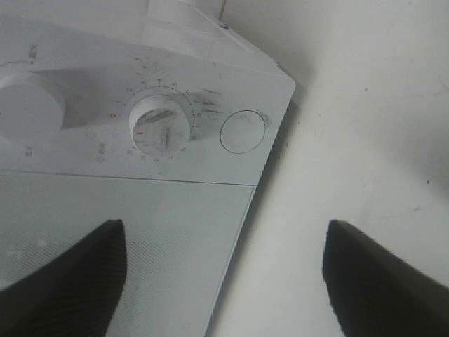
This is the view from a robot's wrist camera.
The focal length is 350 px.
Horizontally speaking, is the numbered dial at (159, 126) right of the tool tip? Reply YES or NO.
NO
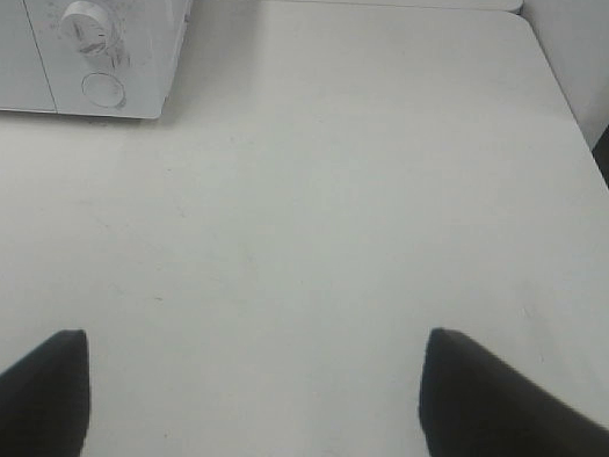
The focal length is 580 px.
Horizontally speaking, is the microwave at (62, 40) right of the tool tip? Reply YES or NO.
NO
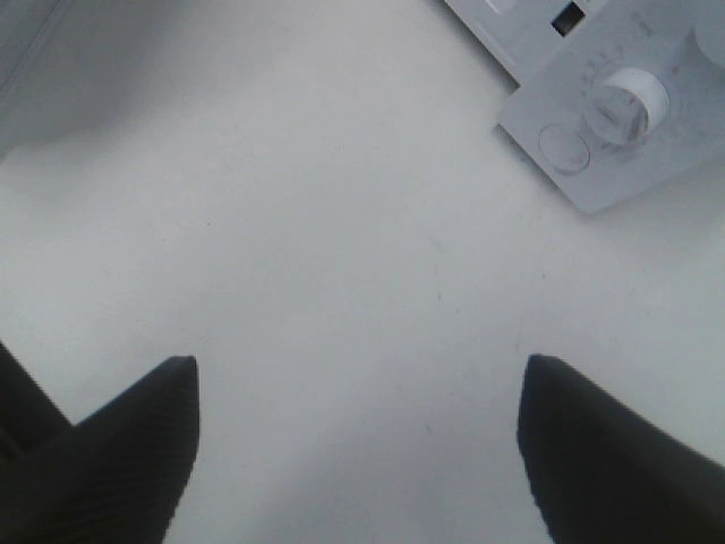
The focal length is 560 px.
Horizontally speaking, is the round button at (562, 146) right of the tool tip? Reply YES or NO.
YES
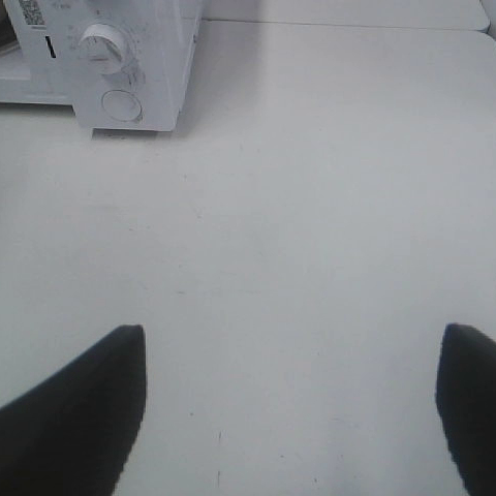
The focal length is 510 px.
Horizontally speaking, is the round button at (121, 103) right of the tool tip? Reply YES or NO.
NO
